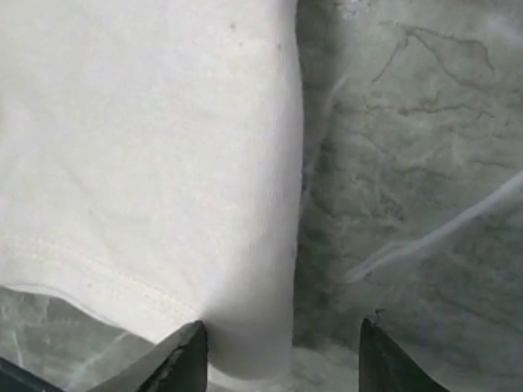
fingertips to the cream-white cloth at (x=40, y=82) along approach axis - 1.6 inches
L/R of the cream-white cloth w.r.t. gripper - left
